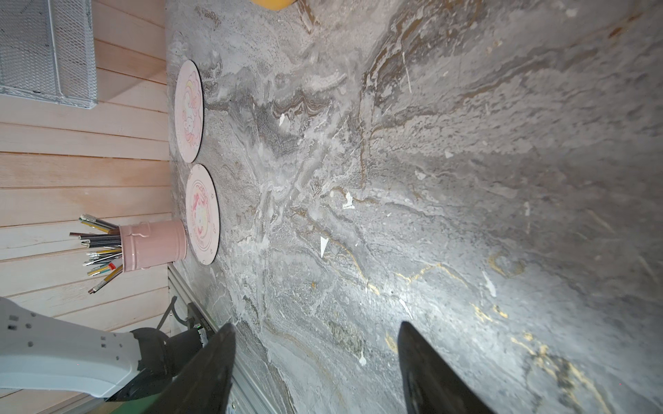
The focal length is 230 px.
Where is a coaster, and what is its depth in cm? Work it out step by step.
Position in the image: (201, 194)
Endpoints: (199, 164), (205, 264)
Apparent span = sqrt((205 - 199)**2 + (264 - 164)**2) = 100 px
Real span ~ 18.3 cm
Depth = focal length * real span / apparent span = 230 * 18.3 / 100 = 42.1 cm
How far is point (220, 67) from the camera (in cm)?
35.4
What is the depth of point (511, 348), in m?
0.12
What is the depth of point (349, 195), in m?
0.19
